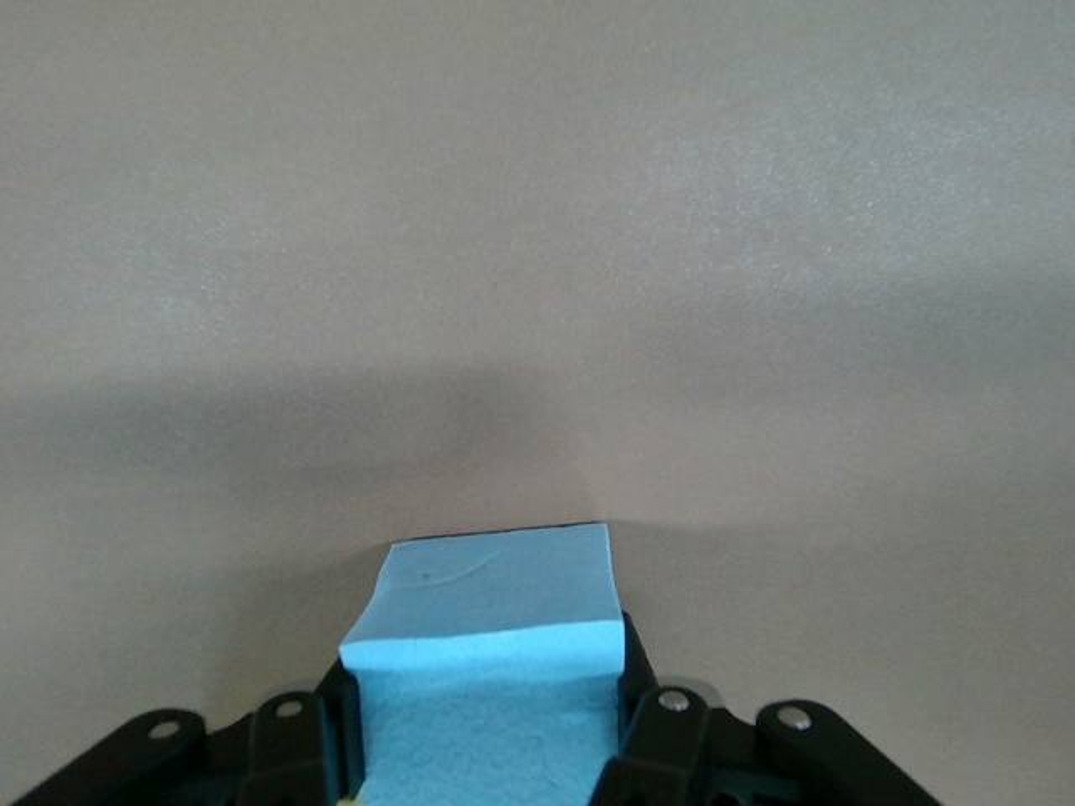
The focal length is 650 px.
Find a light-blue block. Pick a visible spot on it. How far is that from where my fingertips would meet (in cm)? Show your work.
Where the fingertips would meet: pixel (498, 642), depth ≈ 16.4 cm
Light-blue block: pixel (482, 650), depth ≈ 12.3 cm
Forward = object depth - fingertip depth = 12.3 - 16.4 = -4.1 cm
Right of the fingertips ≈ 0.0 cm
Down from the fingertips ≈ -1.3 cm
Total distance = √(forward² + right² + down²) = √((-4.1)² + 0.0² + (-1.3)²) = 4.3 cm
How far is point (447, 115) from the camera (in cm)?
16.9
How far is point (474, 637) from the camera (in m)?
0.12
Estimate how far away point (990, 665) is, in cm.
19.0
